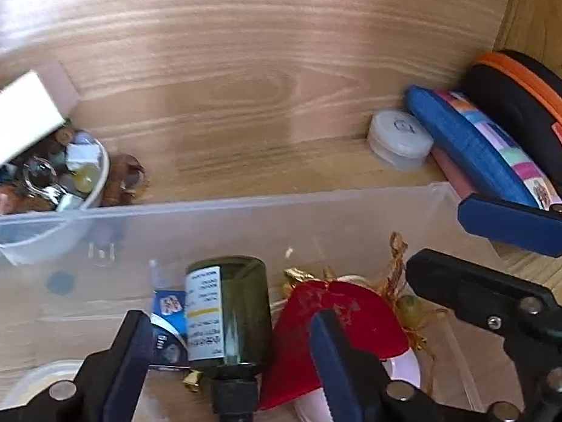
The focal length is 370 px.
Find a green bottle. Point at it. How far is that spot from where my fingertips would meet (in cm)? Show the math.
Where the fingertips would meet: at (232, 321), depth ~ 13.1 cm
Green bottle: at (230, 318), depth ~ 16.2 cm
Forward = object depth - fingertip depth = 16.2 - 13.1 = 3.1 cm
Right of the fingertips ~ -0.1 cm
Down from the fingertips ~ 0.7 cm
Distance = sqrt(forward**2 + right**2 + down**2) = sqrt(3.1**2 + (-0.1)**2 + 0.7**2) = 3.2 cm
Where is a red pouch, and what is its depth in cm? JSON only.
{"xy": [369, 325], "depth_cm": 14.9}
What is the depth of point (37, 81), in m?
0.160
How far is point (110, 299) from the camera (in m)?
0.216
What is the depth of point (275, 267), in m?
0.216
